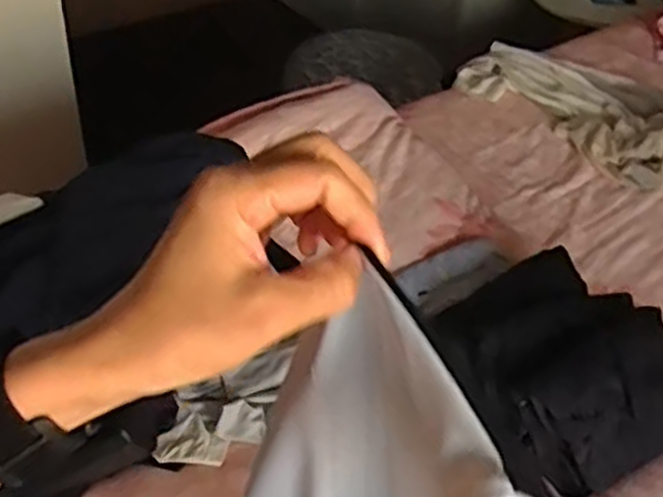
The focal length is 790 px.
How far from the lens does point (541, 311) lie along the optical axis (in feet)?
3.328

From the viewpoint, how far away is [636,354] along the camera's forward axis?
97.5cm

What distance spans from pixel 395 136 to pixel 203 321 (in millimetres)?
1095

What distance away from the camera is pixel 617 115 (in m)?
1.635

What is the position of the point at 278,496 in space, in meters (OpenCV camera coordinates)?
(-0.028, 0.129, 0.408)

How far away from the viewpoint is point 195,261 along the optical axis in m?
0.304

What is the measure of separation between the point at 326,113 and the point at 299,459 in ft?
3.314

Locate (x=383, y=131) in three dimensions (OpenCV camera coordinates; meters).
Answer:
(0.089, -0.202, 1.370)

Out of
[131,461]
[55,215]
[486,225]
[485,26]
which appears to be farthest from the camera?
[485,26]

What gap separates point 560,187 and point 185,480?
93.4 centimetres

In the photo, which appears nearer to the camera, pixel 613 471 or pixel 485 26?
pixel 613 471

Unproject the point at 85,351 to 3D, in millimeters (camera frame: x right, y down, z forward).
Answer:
(-98, 41, 311)

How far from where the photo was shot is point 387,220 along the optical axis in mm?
1241

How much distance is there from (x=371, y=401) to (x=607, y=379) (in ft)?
2.146

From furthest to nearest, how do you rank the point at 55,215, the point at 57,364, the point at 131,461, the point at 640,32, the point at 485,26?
the point at 485,26, the point at 640,32, the point at 55,215, the point at 131,461, the point at 57,364

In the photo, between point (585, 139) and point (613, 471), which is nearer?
point (613, 471)

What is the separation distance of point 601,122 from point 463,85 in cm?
29.8

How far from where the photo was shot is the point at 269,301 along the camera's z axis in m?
0.299

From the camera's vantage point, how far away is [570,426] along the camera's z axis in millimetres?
894

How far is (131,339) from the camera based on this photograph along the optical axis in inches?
12.08

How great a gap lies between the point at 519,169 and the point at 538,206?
0.108 m

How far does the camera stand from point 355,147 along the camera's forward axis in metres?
1.327

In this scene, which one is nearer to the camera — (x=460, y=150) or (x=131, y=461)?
(x=131, y=461)
